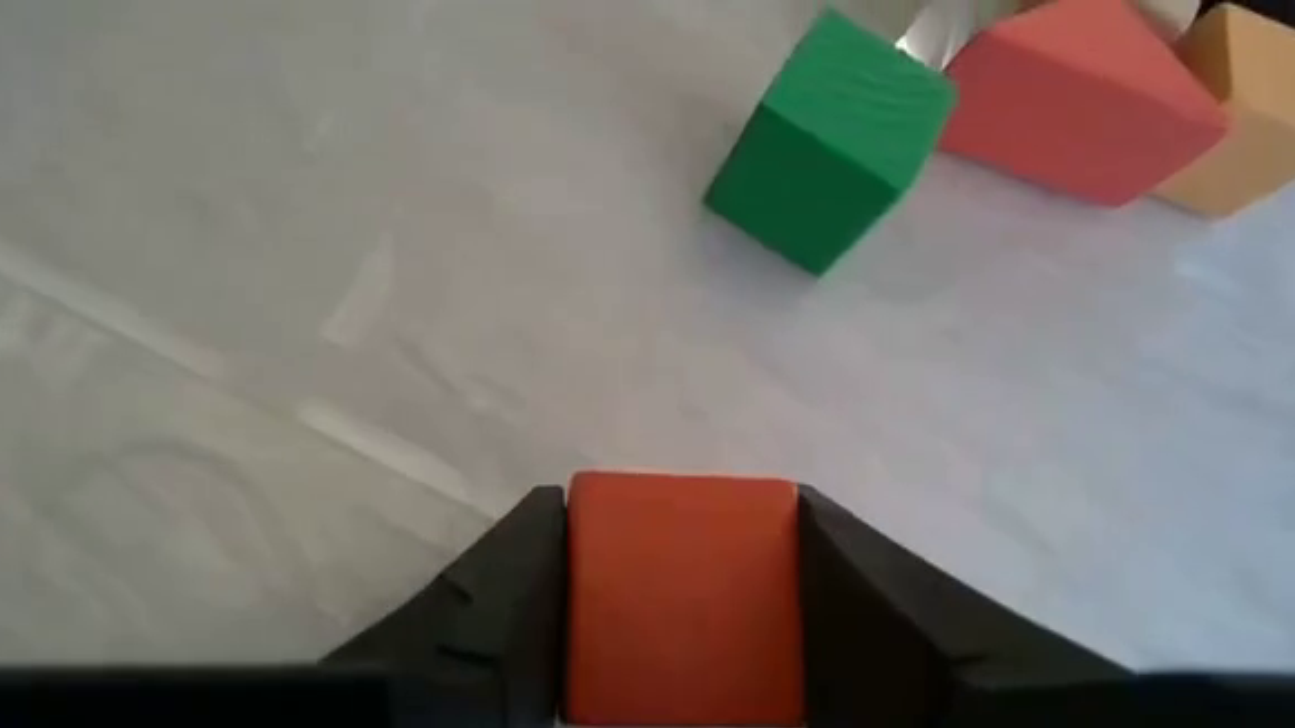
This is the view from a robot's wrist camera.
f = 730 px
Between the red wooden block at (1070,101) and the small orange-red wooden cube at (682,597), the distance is 13.7 centimeters.
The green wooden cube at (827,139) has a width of 3.0 centimeters.
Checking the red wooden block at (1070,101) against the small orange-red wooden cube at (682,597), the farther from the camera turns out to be the red wooden block.
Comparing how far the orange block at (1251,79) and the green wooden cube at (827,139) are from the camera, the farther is the orange block.
